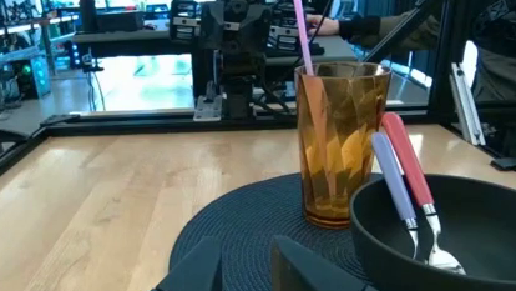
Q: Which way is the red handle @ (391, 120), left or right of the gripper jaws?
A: Right
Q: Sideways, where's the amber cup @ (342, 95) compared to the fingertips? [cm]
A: Right: 11.4 cm
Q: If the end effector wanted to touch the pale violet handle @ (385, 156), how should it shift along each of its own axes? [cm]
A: Right: 14.8 cm / down: 4.7 cm / forward: 24.5 cm
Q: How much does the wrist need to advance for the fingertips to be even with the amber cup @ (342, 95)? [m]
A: 0.275 m
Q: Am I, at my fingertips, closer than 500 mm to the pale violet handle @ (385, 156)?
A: Yes
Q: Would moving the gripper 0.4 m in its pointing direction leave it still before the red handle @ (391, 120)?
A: No
